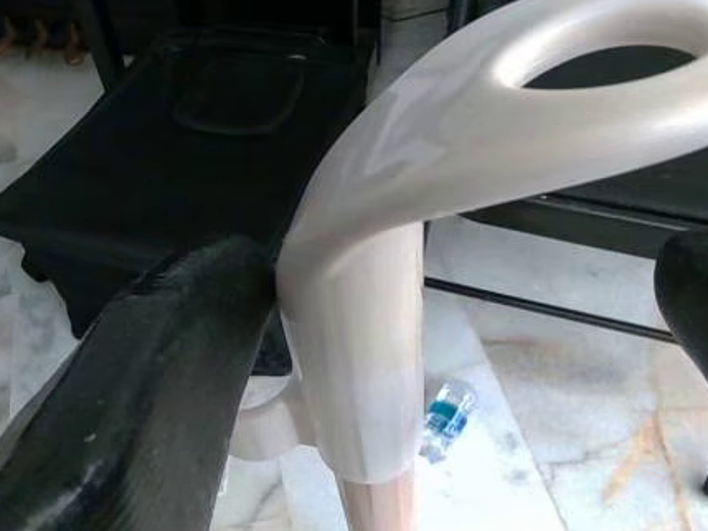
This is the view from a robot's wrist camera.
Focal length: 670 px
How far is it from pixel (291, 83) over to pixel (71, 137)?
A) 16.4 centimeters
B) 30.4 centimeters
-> B)
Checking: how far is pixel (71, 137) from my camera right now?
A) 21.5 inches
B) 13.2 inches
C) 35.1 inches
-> C)
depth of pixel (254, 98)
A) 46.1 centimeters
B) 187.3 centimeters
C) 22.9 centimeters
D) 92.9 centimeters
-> D)
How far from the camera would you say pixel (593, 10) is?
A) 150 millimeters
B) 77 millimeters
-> B)
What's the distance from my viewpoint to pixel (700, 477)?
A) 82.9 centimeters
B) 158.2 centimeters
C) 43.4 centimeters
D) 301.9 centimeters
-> A)
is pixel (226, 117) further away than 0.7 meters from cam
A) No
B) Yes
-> B)
